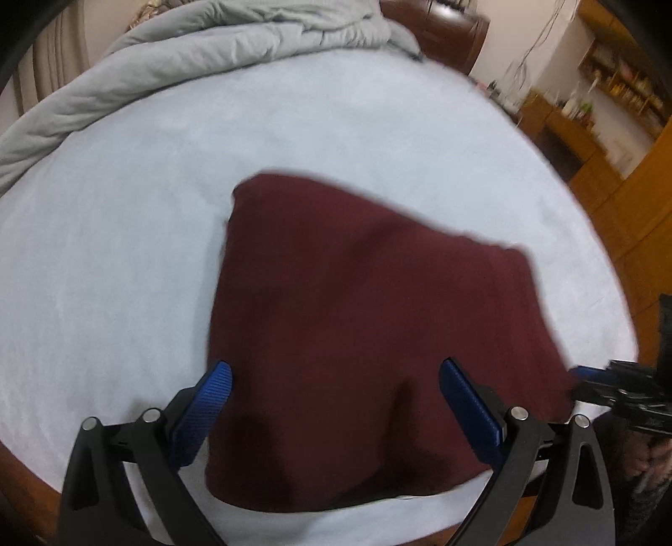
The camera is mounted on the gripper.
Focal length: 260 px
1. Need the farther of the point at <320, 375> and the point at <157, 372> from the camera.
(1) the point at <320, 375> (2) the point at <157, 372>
(2)
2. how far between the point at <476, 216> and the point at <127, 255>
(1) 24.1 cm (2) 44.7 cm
(2)
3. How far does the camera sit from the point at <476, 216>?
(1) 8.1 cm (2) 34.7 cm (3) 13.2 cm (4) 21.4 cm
(2)
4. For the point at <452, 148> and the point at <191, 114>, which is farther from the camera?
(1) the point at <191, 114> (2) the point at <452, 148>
(2)
